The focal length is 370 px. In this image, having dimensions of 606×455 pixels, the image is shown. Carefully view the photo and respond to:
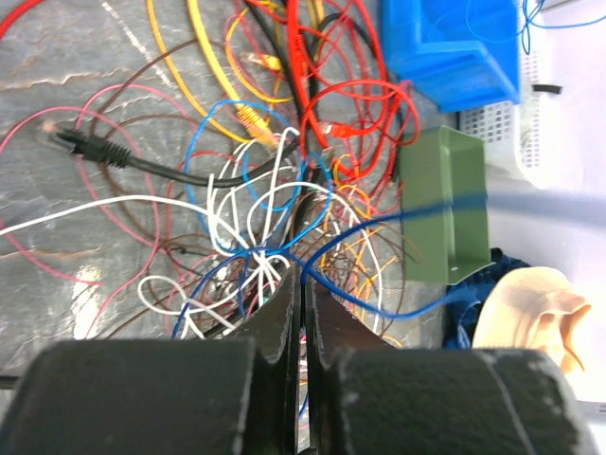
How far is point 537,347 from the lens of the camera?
1.895ft

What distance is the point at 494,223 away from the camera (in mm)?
808

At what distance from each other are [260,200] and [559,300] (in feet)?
1.845

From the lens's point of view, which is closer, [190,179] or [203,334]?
[190,179]

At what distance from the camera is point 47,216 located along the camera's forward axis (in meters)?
0.195

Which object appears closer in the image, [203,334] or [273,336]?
[273,336]

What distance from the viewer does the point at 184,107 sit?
0.257 meters

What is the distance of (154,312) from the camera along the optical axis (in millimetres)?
238

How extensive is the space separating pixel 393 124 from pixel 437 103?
15.4cm

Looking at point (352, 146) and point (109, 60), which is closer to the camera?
point (109, 60)

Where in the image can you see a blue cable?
(356,301)

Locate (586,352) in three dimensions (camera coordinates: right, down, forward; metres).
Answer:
(0.522, 0.231, 0.687)

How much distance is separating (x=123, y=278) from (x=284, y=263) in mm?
115

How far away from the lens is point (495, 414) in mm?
30

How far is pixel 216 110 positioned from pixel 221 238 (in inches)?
3.75

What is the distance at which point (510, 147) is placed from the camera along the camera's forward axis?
22.39 inches

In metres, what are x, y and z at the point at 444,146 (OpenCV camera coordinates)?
(0.223, -0.135, 0.604)

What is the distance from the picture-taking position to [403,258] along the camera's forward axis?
49.3 centimetres
